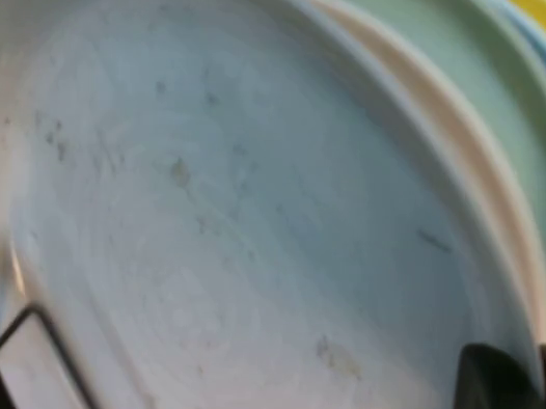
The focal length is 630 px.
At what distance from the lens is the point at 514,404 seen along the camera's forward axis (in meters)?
0.09

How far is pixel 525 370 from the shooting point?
103 millimetres

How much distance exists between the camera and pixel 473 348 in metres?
0.11

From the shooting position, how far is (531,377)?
0.332 ft
